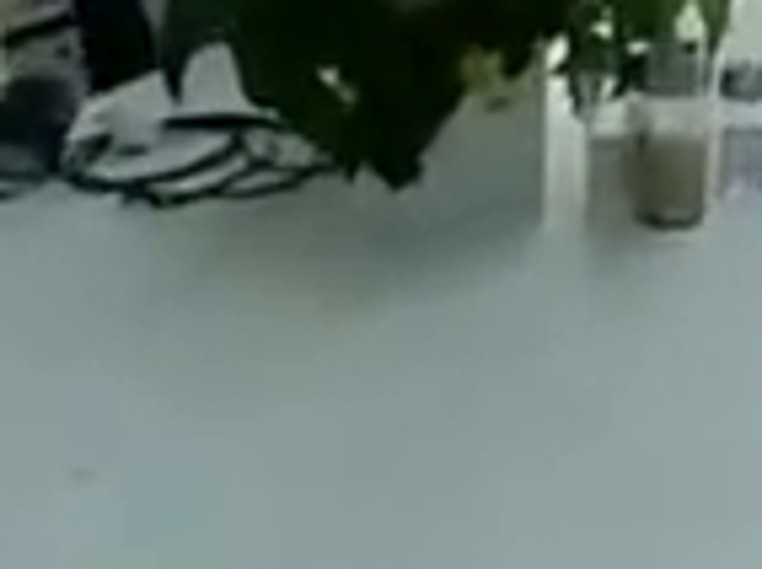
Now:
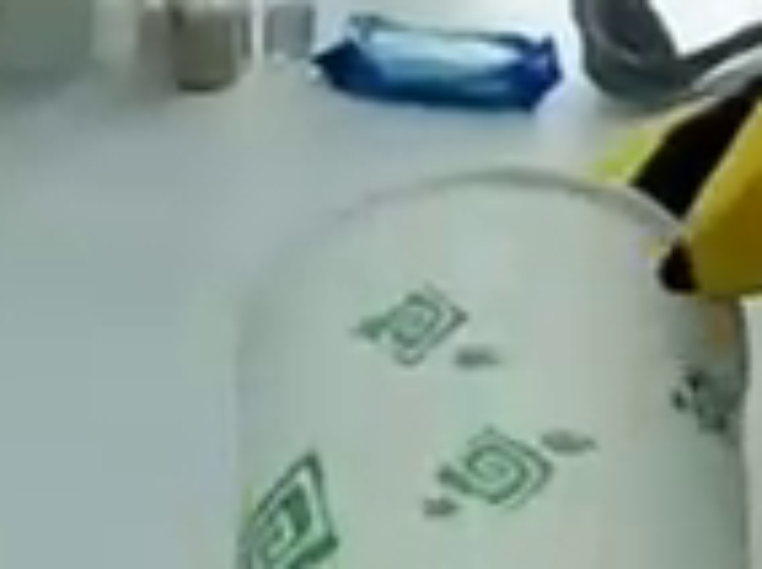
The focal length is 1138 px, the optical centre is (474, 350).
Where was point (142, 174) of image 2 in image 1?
[638, 329]
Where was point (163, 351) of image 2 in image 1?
[720, 547]
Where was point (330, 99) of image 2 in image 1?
out of view
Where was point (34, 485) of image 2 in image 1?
out of view
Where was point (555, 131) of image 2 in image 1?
out of view
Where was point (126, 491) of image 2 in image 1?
out of view
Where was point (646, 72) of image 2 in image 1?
out of view
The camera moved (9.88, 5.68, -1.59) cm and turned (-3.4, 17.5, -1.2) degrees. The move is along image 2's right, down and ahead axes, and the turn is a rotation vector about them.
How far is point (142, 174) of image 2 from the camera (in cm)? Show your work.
Match in image 1: (638, 329)
Lens distortion: too large to triangulate
Depth ≈ 67.6 cm
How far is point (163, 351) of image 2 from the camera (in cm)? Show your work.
Match in image 1: (720, 547)
Lens distortion: too large to triangulate
Depth ≈ 51.2 cm
